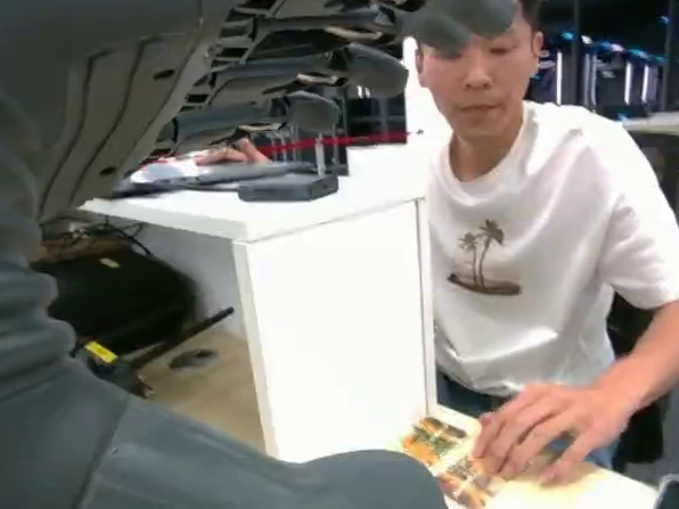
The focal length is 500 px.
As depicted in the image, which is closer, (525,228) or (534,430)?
(534,430)

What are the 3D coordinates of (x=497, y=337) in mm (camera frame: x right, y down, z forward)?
(219, 115, 665)

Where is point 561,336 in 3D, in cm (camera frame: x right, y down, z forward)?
(29.3, 10.9, 62.4)

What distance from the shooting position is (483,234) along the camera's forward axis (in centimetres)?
63.3

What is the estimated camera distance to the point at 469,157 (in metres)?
0.625

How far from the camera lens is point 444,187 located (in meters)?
0.654

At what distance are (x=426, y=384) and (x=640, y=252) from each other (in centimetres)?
30.3

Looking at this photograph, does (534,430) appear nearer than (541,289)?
Yes

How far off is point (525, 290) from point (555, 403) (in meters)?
0.208

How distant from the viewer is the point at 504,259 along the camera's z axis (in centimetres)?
62.0

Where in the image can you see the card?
[444,451]

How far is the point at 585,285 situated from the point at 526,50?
0.295 m

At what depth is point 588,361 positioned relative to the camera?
664 mm

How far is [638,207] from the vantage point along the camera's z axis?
551 millimetres

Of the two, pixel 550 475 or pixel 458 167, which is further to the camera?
pixel 458 167

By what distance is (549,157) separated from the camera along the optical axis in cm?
57.7

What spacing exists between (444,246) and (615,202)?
0.222m

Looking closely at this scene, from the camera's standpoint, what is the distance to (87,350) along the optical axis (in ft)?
2.048
